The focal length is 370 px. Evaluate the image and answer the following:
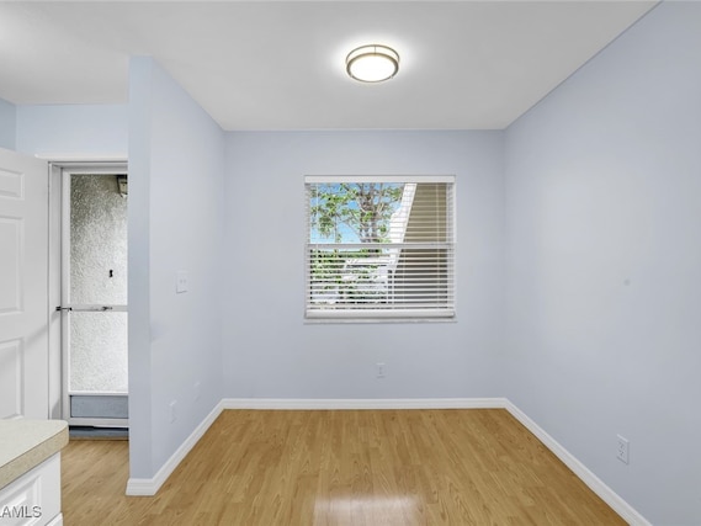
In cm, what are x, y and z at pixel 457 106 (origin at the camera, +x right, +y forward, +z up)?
(85, 290, 124)

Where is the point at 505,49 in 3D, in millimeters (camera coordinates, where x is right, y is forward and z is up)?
(902, 2136, 1238)

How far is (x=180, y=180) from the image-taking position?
99.3 inches

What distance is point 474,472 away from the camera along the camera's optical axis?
236 cm

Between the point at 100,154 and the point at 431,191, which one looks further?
the point at 431,191

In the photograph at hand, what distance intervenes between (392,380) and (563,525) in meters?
1.70

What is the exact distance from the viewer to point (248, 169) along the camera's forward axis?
342 centimetres

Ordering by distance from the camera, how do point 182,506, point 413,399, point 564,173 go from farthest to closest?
1. point 413,399
2. point 564,173
3. point 182,506

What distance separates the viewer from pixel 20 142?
2910 mm

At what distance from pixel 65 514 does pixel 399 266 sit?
2834mm

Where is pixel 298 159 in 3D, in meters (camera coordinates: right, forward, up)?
(-0.48, 3.41, 0.96)

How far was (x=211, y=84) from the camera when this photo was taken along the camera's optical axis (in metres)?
2.53

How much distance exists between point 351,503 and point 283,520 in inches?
15.0

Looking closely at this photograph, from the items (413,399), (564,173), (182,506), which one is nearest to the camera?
(182,506)

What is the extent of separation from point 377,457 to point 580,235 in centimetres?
199

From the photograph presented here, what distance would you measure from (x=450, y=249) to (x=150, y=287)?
252cm

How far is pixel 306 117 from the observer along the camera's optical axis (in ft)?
10.2

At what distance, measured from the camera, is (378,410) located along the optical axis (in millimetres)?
3348

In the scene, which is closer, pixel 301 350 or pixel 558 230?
pixel 558 230

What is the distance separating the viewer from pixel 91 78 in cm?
249

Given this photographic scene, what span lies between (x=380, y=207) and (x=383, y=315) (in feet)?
3.36

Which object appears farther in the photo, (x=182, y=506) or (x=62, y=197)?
(x=62, y=197)

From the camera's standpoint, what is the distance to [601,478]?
2118mm
